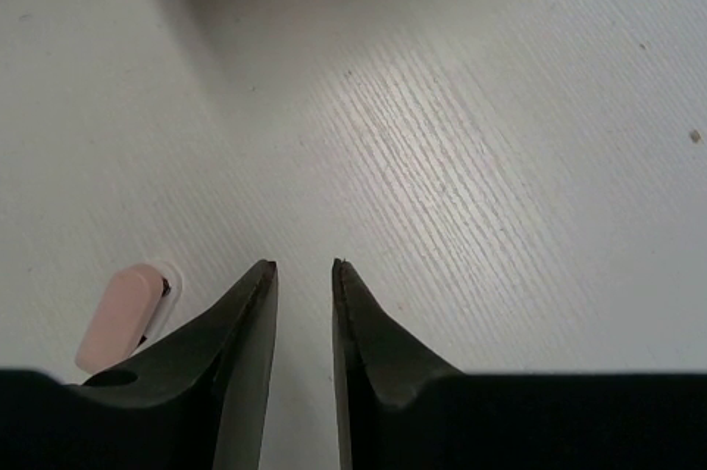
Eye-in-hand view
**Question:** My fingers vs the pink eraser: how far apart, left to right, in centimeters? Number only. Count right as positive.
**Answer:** -8.9

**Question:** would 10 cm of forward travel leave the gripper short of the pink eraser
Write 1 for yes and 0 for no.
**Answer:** 0

